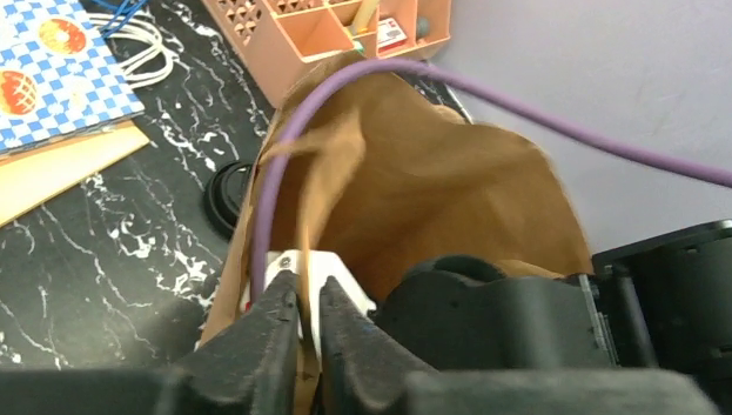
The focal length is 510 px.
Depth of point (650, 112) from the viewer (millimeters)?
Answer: The z-distance from the camera to point (650, 112) is 678 mm.
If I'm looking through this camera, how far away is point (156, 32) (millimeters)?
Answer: The distance between the lens and point (156, 32) is 562 mm.
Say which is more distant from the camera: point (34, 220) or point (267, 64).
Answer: Between point (34, 220) and point (267, 64), the greater distance from the camera belongs to point (267, 64).
